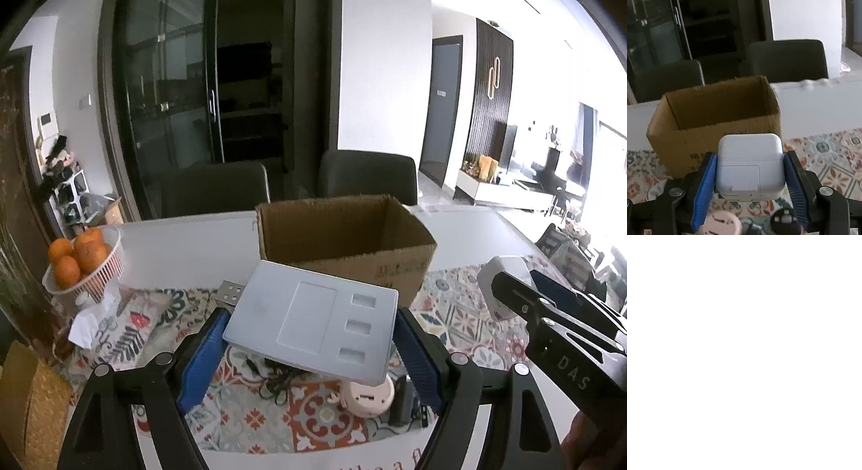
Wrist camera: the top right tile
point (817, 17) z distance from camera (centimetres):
122.9
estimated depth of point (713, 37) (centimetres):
189.8
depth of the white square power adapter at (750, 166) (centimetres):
10.8
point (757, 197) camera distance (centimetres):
10.3
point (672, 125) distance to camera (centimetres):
41.4
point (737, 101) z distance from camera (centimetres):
42.5
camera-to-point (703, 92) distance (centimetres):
40.5
